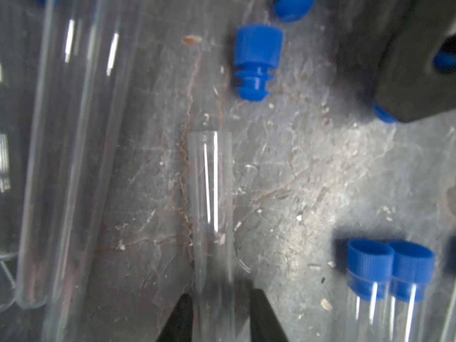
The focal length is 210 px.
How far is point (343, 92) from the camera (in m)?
0.082
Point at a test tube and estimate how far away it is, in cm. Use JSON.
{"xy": [370, 254], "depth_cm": 8.0}
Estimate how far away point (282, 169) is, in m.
0.088
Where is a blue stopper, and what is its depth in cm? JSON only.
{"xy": [258, 39], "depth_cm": 6.9}
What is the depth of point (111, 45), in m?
0.081
